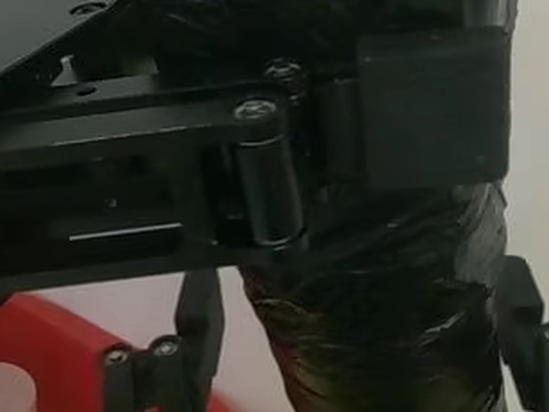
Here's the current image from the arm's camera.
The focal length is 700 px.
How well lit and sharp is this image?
The image is rather dim and a little soft, with much of the detail lost in dark areas.
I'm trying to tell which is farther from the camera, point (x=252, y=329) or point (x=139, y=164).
Point (x=252, y=329)
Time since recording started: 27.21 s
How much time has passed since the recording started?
27.21 seconds have passed since the recording started.
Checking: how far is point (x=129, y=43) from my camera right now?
10.0 centimeters
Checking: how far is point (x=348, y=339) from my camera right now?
13.2 centimeters
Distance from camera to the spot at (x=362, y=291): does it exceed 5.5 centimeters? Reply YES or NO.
YES
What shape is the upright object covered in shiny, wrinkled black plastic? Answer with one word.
Cylindrical
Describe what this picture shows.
Black mechanical parts with hinged joints and screws are seen close up in front of an upright object covered in shiny, wrinkled black plastic, with something red at the lower left and a pale background.
